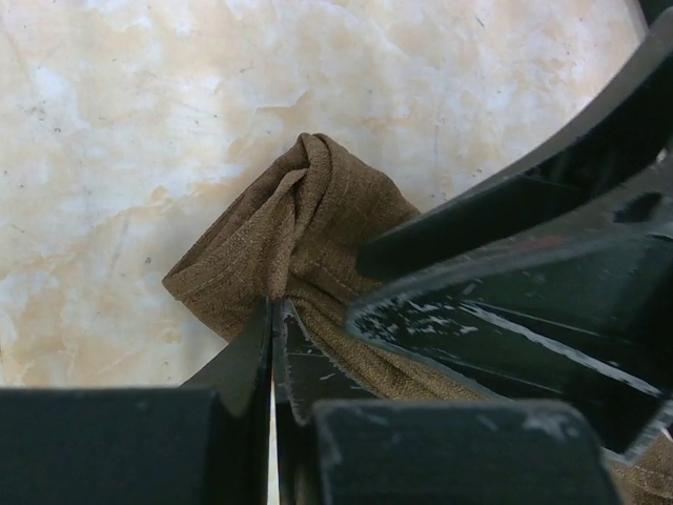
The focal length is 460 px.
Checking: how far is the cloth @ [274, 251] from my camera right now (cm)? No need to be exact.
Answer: 16 centimeters
